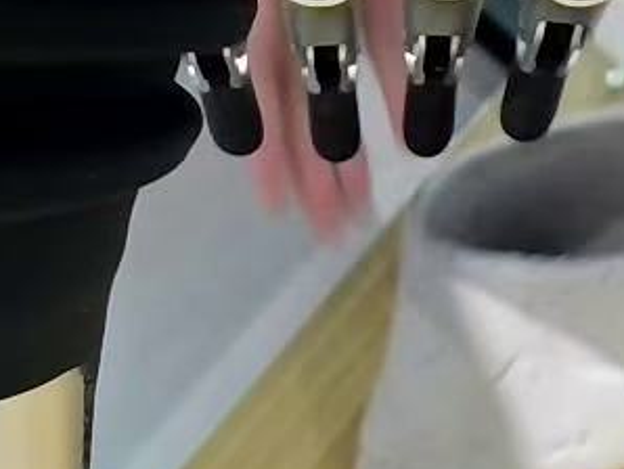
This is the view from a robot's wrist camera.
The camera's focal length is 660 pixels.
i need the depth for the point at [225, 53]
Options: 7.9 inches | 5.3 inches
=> 5.3 inches
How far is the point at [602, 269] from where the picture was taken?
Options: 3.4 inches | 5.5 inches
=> 5.5 inches
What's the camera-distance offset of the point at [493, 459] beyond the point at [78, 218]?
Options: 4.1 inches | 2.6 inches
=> 4.1 inches
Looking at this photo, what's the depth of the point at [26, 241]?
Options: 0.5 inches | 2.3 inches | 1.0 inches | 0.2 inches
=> 2.3 inches
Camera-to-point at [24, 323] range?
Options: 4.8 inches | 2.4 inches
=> 2.4 inches
